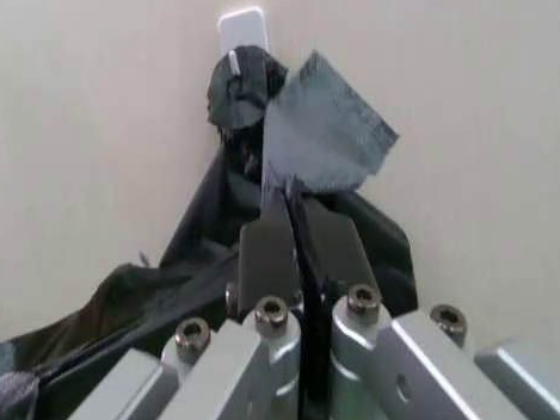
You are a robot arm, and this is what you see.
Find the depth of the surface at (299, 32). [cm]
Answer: 38.5 centimetres
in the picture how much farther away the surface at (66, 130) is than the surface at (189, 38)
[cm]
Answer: 7.2 centimetres
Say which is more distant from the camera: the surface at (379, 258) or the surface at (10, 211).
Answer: The surface at (10, 211)
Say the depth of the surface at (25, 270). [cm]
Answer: 57.4 centimetres
